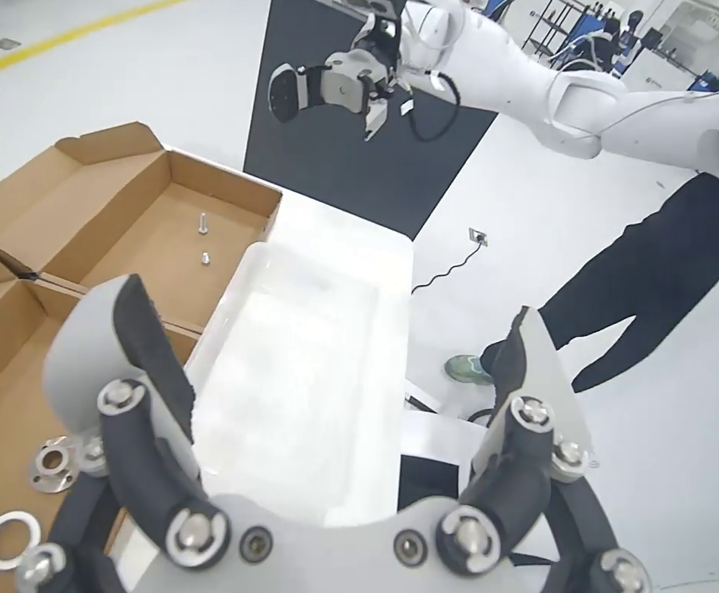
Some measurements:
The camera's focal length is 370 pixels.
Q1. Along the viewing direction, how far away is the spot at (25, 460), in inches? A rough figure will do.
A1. 13

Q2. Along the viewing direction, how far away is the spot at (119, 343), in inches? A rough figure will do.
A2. 3

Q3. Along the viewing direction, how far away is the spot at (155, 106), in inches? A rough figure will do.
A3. 76

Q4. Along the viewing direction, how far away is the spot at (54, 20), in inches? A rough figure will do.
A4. 82

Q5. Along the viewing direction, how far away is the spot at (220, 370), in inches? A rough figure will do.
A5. 18

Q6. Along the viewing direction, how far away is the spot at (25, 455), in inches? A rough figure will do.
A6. 13

